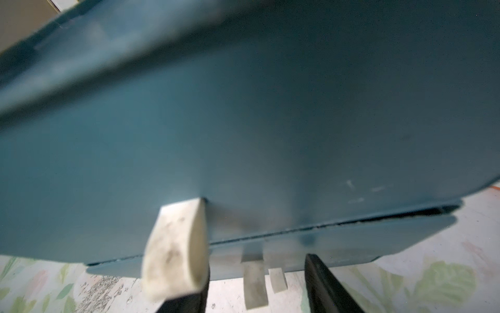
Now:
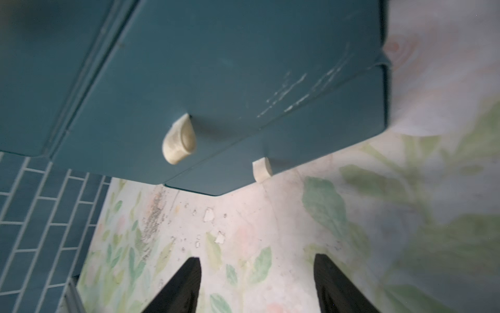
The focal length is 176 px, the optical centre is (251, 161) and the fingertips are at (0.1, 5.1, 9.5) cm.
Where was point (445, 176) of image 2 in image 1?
[409, 311]
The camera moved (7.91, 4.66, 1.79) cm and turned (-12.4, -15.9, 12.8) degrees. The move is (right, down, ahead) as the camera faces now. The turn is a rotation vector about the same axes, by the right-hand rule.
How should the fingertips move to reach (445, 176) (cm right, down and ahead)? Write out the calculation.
Match in image 1: (409, 311)
Lens distortion: small
Without the rotation = (409, 311) rotated by (12.4, 15.9, -12.8) degrees = (527, 247)
Parallax in x = 527 - 445 = 82 px
Pixels from centre = 527 - 251 = 276 px
Depth = (focal length * move right - pixels from centre * move ahead) / parallax = (176 * 7.91 - 276 * 1.79) / 82 = (1392.16 - 494.04) / 82 = 898.12 / 82 = 11.0 cm
Right of the camera = (x - centre x) * depth / focal length = (445 - 251) * 11.0 / 176 = 12.1 cm
Down from the camera = (y - centre y) * depth / focal length = (176 - 161) * 11.0 / 176 = 0.9 cm
From the fingertips = (right, down, depth) - fingertips = (12.1, 0.9, 11.0) - (0.1, 5.1, 9.5) = (12.0, -4.2, 1.5) cm
Between the fingers? no
